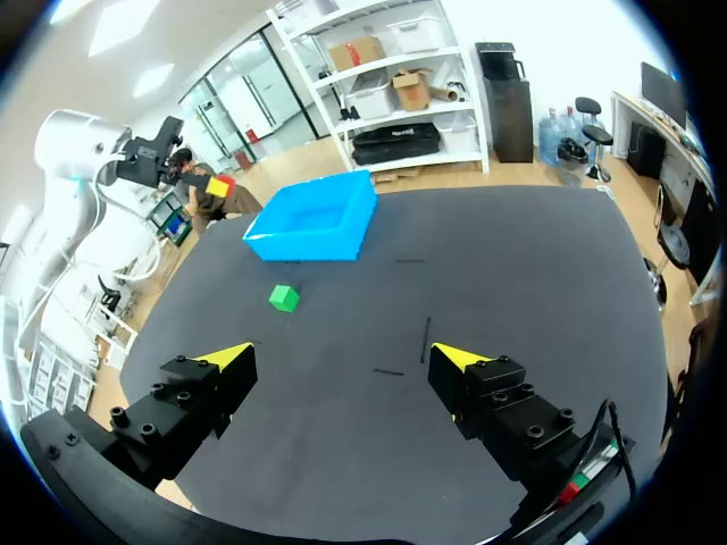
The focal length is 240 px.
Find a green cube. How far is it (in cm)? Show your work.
Pixel: (284, 298)
Edge pixels: (271, 291), (297, 304)
Size in the image = sqrt((297 - 271)^2 + (304 - 291)^2) = 29 px
Real size ≈ 4.6 cm
Depth = focal length * real size / size in the image = 240 * 4.6 / 29 = 38.1 cm
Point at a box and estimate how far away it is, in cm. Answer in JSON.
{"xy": [314, 217], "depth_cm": 51.8}
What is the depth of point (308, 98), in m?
2.961
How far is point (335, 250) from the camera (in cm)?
38.0
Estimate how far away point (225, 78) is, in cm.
267.3
